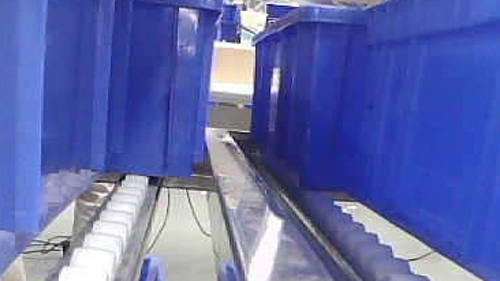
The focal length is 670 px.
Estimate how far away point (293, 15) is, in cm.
67.8
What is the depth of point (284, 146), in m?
0.70
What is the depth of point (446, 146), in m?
0.40
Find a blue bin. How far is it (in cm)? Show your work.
Location: (174, 18)
Opposite edges: (129, 78), (208, 88)
Size in pixels = √((208 - 129)² + (88 - 78)²) = 80 px
Physical size ≈ 8.0 cm
Depth = focal length × physical size / size in pixels = 670 × 8.0 / 80 = 67.0 cm
